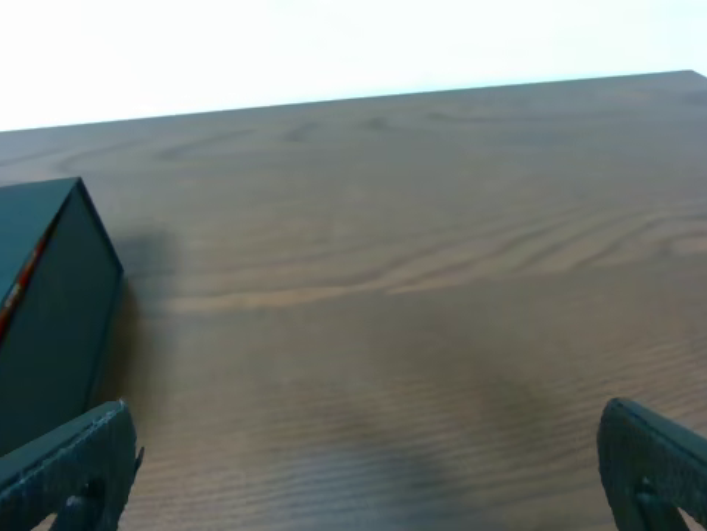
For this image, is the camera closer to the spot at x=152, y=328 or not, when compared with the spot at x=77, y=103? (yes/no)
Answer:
Yes
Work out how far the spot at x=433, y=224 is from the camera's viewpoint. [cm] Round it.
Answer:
Roughly 39 centimetres
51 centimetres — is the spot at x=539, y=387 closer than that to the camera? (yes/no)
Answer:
Yes
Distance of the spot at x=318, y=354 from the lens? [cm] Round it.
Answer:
Roughly 30 centimetres
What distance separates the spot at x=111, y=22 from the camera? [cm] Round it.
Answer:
Roughly 52 centimetres
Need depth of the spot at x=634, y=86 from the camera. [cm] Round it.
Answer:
Roughly 60 centimetres
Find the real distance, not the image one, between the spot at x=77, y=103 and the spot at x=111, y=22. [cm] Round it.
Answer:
Roughly 11 centimetres
